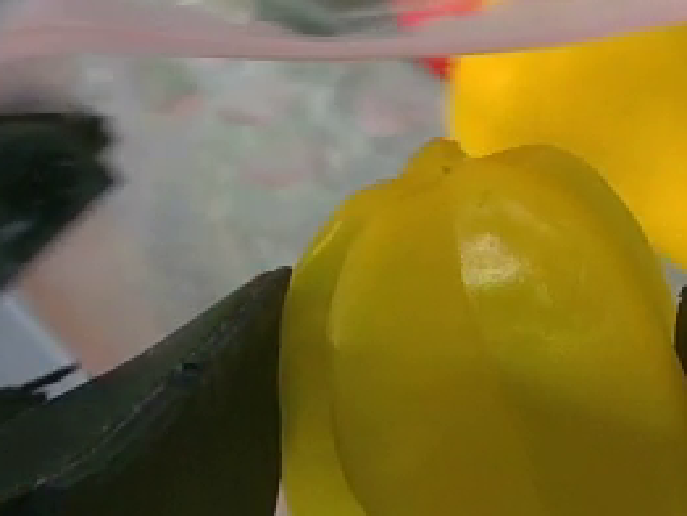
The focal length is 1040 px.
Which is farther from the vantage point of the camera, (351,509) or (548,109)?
(548,109)

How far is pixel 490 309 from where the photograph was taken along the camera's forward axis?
0.12 meters

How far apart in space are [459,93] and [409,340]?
134mm

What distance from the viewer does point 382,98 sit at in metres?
0.39

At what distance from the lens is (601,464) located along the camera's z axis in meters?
0.11

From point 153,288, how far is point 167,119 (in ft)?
0.28

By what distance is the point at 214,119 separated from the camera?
0.48m

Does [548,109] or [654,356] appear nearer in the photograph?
[654,356]

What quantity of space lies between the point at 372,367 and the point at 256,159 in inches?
13.91

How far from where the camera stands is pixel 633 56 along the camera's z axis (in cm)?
21.0

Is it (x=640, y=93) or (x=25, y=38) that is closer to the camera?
(x=25, y=38)

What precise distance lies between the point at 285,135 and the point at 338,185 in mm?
37

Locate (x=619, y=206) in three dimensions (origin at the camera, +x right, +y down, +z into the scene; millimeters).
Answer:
(34, -6, 125)

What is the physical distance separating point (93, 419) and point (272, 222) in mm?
371

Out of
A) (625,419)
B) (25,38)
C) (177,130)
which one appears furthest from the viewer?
(177,130)

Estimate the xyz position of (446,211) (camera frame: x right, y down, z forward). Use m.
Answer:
(0.012, -0.005, 0.120)

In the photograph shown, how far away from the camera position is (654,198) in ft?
0.69

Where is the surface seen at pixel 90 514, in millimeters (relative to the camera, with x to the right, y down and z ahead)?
(-18, 19, 82)

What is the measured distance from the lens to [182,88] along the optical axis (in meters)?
0.50

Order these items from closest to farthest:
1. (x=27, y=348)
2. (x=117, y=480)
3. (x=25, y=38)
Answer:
(x=117, y=480), (x=25, y=38), (x=27, y=348)

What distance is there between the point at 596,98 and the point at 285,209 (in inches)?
10.14

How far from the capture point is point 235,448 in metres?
0.12

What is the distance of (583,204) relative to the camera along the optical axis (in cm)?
12.0
